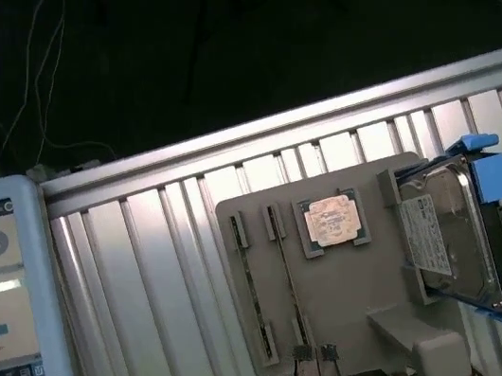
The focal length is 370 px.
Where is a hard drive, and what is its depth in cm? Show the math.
Position in the image: (462, 245)
Endpoints: (446, 156), (477, 306)
Size in the image = √((477 − 446)² + (306 − 156)²) = 153 px
Real size ≈ 10.2 cm
Depth = focal length × real size / size in the image = 370 × 10.2 / 153 = 24.7 cm
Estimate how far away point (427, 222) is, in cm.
28.8
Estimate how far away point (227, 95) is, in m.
1.19
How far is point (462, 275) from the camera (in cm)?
25.3
